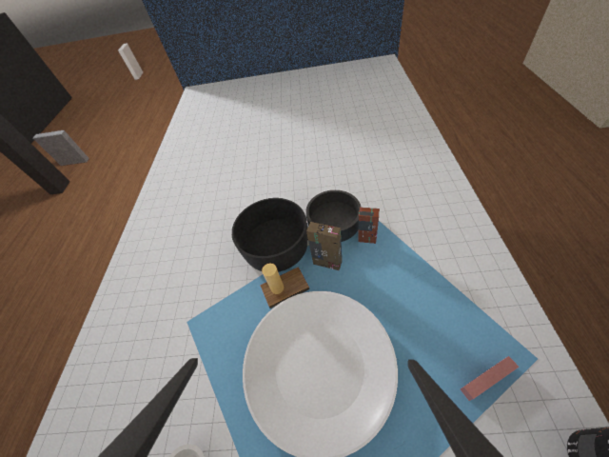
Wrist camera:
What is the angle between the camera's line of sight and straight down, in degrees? 38
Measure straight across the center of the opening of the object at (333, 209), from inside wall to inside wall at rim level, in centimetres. 8.6
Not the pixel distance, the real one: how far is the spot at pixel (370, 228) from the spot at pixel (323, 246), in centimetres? 8.9
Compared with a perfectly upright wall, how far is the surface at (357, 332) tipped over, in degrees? 65
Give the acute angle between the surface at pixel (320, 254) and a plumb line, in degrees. 0
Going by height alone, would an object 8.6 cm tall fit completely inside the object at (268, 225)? No.
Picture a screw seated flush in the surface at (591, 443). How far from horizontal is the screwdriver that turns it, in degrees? 0
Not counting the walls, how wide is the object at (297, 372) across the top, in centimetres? 18.7
